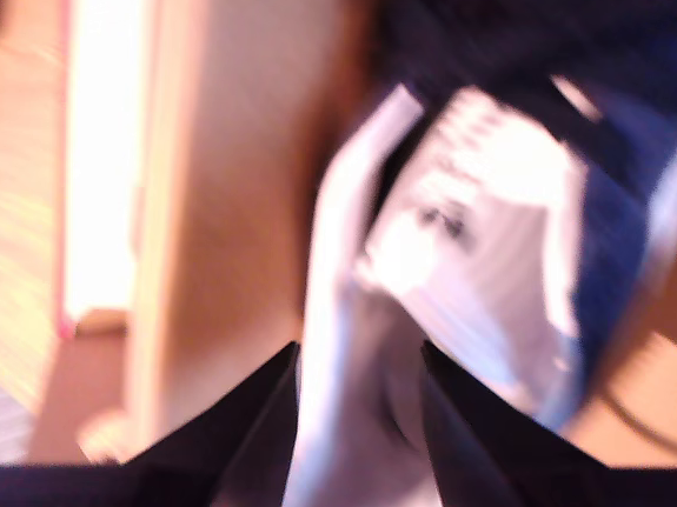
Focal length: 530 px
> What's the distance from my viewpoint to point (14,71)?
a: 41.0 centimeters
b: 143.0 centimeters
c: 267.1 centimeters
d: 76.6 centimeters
a
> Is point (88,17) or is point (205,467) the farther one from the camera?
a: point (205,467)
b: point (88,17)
b
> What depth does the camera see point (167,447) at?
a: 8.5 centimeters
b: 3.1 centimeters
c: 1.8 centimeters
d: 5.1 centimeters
a
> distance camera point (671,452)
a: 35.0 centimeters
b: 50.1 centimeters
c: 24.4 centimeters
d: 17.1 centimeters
d
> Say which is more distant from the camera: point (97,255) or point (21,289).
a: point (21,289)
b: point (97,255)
a
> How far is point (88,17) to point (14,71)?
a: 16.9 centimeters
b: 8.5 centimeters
a
